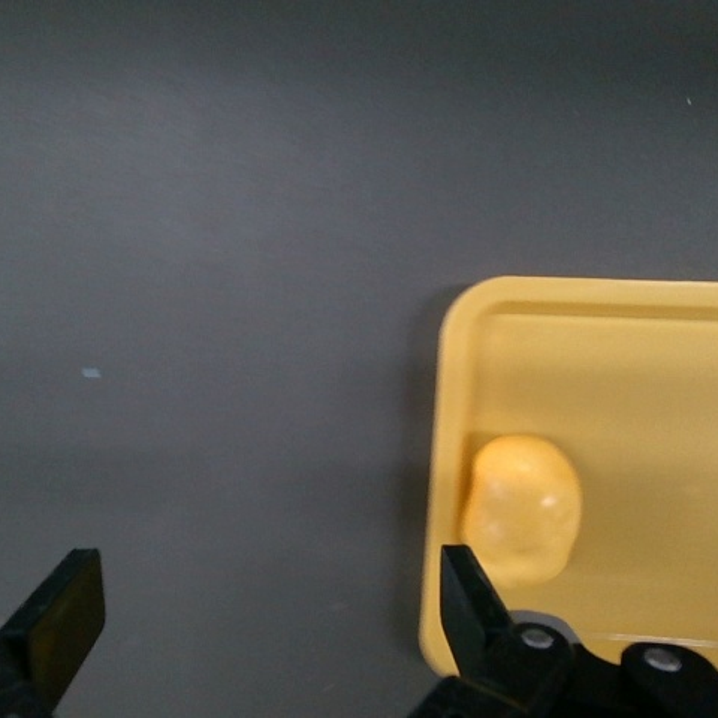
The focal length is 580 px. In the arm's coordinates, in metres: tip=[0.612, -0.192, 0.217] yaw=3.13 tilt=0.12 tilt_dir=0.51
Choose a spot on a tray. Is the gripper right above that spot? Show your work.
Tray: pixel (636, 344)
Where the gripper would land: (328, 410)
Offset right in the image ≈ 0.191 m
Offset up in the image ≈ 0.043 m
Image right, in the arm's axes = (cos(yaw), sin(yaw)) = (cos(3.13), sin(3.13)) = (-1.000, 0.012)
Image up, in the arm's axes = (-sin(yaw), cos(yaw)) = (-0.012, -1.000)
Move = offset right × image right + offset up × image up = 0.191 × (-1.000, 0.012) + 0.043 × (-0.012, -1.000) = (-0.192, -0.041) m
Goal = tip + move = (0.612, -0.192) + (-0.192, -0.041) = (0.420, -0.233) m
Distance to move = √((-0.192)² + (-0.041)²) = 0.196 m
Lined up (within 0.02 m)? 0.196 ≥ 0.02, so no
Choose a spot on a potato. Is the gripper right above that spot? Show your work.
Potato: pixel (521, 509)
Where the gripper would land: (328, 410)
Offset right in the image ≈ 0.112 m
Offset up in the image ≈ -0.044 m
Image right, in the arm's axes = (cos(yaw), sin(yaw)) = (cos(3.13), sin(3.13)) = (-1.000, 0.012)
Image up, in the arm's axes = (-sin(yaw), cos(yaw)) = (-0.012, -1.000)
Move = offset right × image right + offset up × image up = 0.112 × (-1.000, 0.012) + (-0.044) × (-0.012, -1.000) = (-0.111, 0.045) m
Goal = tip + move = (0.612, -0.192) + (-0.111, 0.045) = (0.501, -0.147) m
Distance to move = √((-0.111)² + 0.045²) = 0.120 m
Lined up (within 0.02 m)? 0.120 ≥ 0.02, so no
